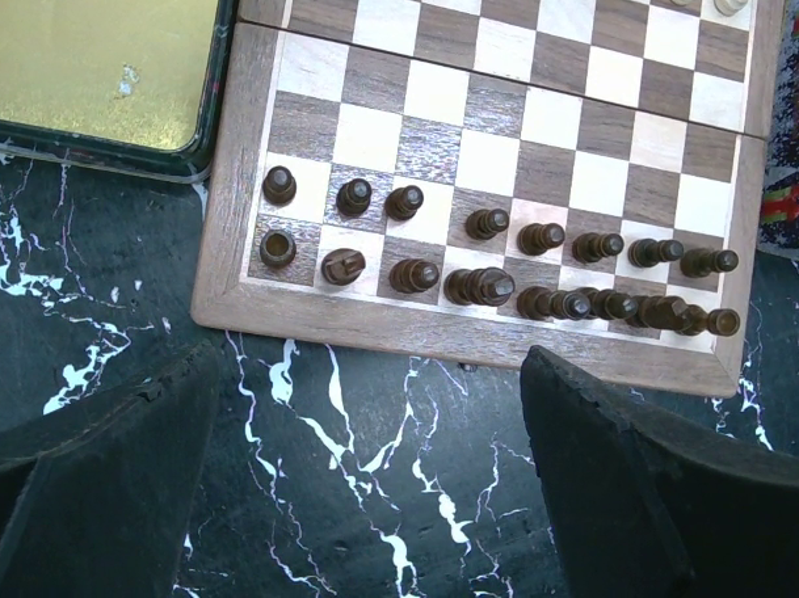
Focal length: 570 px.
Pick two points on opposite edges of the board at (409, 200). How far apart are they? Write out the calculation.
True span ≈ 28.5 cm
Edges: (214, 172), (751, 250)
Span in pixels = sqrt((751 - 214)^2 + (250 - 172)^2) = 543 px
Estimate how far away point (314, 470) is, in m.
0.291
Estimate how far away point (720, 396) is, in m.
0.304
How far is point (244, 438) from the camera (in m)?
0.286
